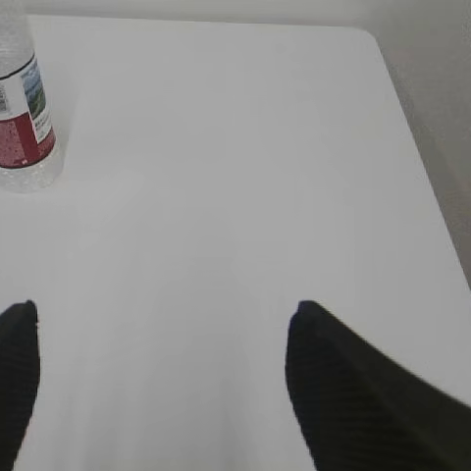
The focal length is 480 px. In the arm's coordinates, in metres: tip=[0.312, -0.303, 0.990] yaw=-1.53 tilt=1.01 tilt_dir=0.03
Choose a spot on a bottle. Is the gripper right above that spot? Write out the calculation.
Bottle: pixel (4, 98)
Going straight down, the gripper lands at: (148, 453)
Offset right in the picture ≈ -0.109 m
Offset up in the picture ≈ 0.229 m
Picture right, in the arm's axes = (cos(yaw), sin(yaw)) = (cos(-1.53), sin(-1.53)) = (0.041, -0.999)
Picture up, in the arm's axes = (-sin(yaw), cos(yaw)) = (0.999, 0.041)
Move = offset right · picture right + offset up · picture up = -0.109 · (0.041, -0.999) + 0.229 · (0.999, 0.041) = (0.224, 0.118) m
New position = tip + move = (0.312, -0.303) + (0.224, 0.118) = (0.536, -0.185) m
Distance to move = √(0.224² + 0.118²) = 0.253 m
Lined up (within 0.02 m)? 0.253 ≥ 0.02, so no
